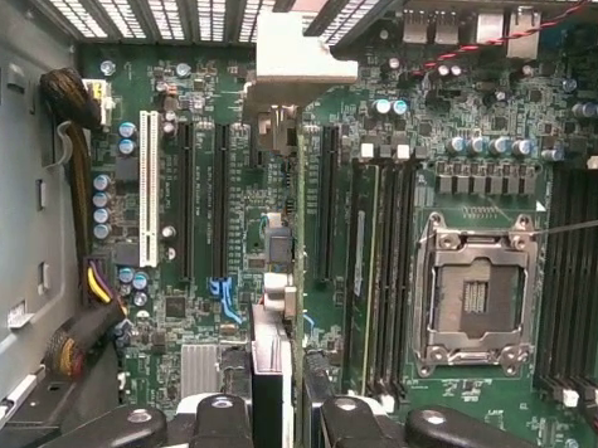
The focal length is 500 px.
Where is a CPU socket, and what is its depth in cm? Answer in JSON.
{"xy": [475, 303], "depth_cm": 30.2}
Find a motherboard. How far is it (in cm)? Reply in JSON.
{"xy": [436, 171], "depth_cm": 29.3}
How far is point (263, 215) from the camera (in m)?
0.290
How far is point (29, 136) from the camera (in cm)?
21.1
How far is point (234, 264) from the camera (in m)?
0.292
